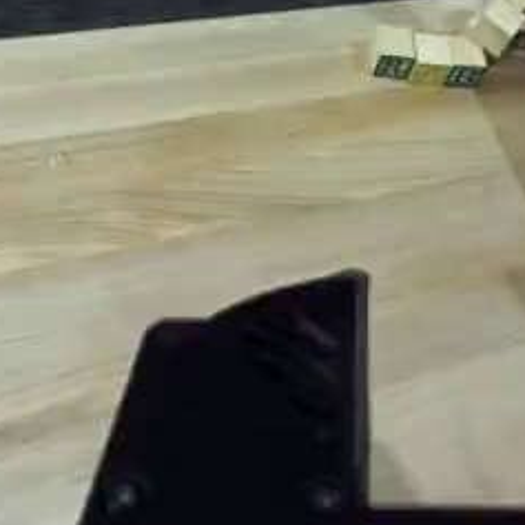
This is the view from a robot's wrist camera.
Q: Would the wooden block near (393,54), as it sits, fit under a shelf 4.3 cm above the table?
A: Yes
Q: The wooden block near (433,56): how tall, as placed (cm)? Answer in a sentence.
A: The wooden block near (433,56) stands 3.0 cm high.
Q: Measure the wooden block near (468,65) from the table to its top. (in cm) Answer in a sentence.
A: The wooden block near (468,65) rises 3.0 cm from the table.
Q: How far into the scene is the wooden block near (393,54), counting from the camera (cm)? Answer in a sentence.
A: Measured from the camera, the wooden block near (393,54) is 63.9 cm away.
